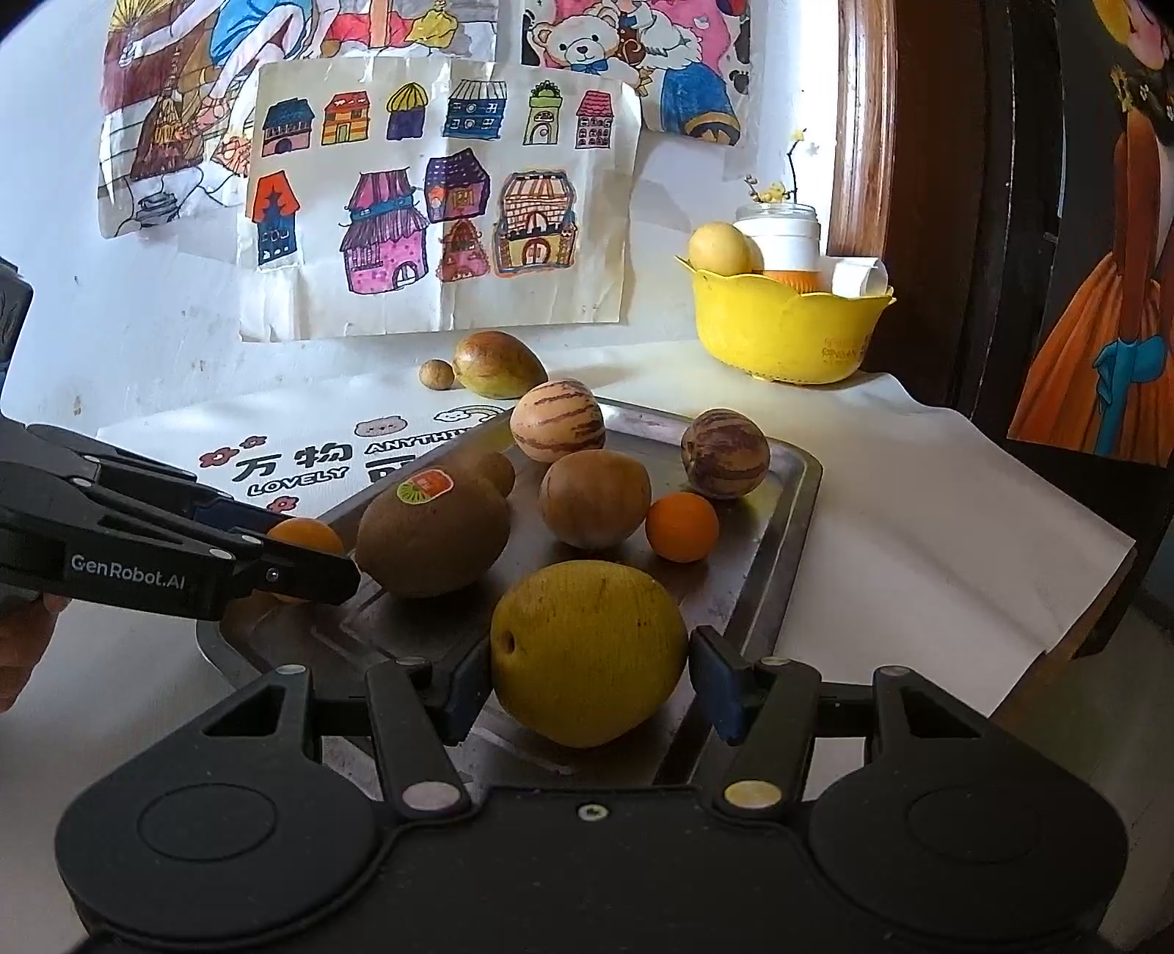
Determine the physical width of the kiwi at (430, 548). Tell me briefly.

Somewhere near 6.1 cm.

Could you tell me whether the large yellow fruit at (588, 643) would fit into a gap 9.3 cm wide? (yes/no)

Yes

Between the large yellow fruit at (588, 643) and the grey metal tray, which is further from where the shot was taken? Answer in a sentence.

The grey metal tray is further.

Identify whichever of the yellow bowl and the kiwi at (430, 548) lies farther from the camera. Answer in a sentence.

I'd go with the yellow bowl.

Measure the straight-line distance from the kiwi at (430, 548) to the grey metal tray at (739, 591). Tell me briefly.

Straight line: 12.9 cm.

